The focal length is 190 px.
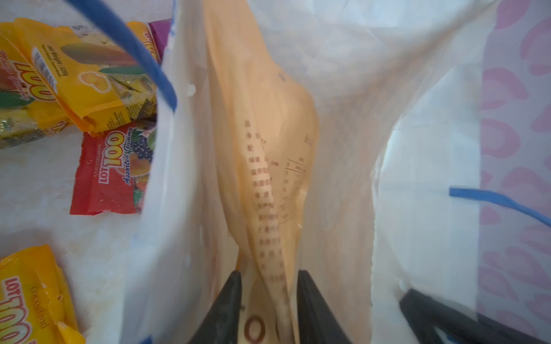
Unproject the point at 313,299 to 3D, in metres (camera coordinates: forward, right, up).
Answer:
(0.073, 0.017, -0.045)

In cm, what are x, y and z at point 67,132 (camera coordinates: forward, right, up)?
(28.7, -30.0, 5.5)

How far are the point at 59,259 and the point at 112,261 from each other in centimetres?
6.0

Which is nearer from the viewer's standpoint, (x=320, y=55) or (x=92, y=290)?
(x=320, y=55)

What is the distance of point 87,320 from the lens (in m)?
0.248

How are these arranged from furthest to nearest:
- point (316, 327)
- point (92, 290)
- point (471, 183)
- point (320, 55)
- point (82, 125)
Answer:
1. point (92, 290)
2. point (82, 125)
3. point (320, 55)
4. point (471, 183)
5. point (316, 327)

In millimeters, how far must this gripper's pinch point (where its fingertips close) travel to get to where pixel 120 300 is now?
287

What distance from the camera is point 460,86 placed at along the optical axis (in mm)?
108

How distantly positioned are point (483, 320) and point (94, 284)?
1.256ft

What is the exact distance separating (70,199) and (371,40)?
39.2 centimetres

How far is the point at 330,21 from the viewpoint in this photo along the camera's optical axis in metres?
0.117

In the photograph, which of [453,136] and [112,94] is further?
[112,94]

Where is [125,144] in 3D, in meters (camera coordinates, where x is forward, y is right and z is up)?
(0.260, -0.193, 0.035)

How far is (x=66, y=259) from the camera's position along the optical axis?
0.255m

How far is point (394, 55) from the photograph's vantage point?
0.126m

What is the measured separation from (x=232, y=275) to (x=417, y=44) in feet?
0.525

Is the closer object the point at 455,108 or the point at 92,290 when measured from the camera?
the point at 455,108

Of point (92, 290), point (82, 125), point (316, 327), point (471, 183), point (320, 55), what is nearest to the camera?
point (316, 327)

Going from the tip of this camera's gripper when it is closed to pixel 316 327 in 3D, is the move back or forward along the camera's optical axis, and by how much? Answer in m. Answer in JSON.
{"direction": "back", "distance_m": 0.032}

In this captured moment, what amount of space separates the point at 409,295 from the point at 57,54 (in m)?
0.395

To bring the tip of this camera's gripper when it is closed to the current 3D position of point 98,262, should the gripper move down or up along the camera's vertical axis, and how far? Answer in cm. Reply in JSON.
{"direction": "down", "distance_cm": 6.5}

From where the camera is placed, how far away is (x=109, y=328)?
0.253 metres

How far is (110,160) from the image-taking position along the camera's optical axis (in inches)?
10.02

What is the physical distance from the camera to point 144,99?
0.850 feet

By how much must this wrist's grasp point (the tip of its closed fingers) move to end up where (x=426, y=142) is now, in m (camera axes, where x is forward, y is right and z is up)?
(0.030, 0.102, 0.068)

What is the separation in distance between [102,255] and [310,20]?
35.5 centimetres

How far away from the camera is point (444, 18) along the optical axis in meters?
0.101
